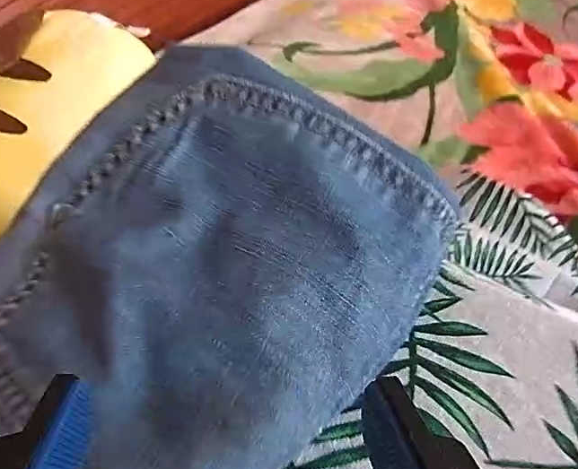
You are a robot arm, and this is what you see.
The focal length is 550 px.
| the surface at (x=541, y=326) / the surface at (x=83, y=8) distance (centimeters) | 55.9 |
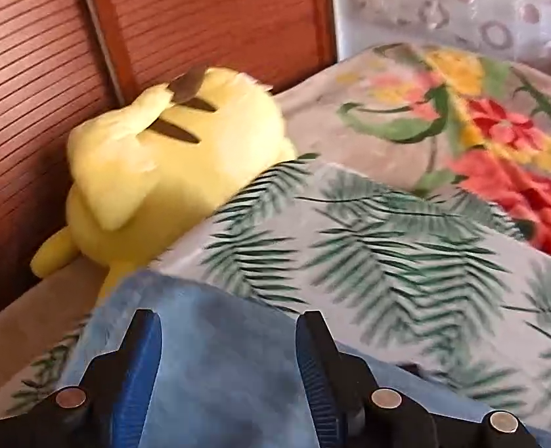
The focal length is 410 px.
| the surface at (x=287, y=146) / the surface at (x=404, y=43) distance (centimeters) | 80.6 |
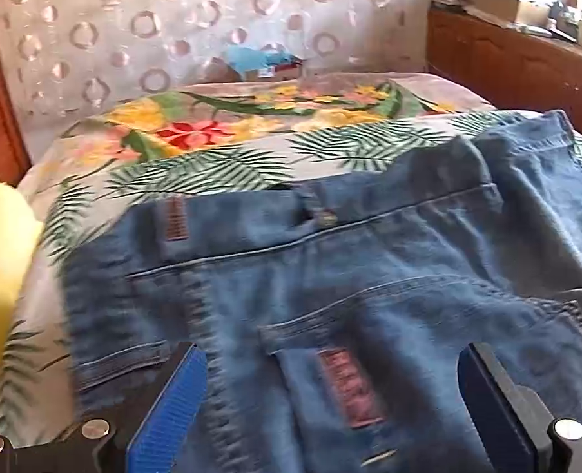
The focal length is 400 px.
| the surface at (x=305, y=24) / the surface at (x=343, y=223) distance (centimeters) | 193.7 |
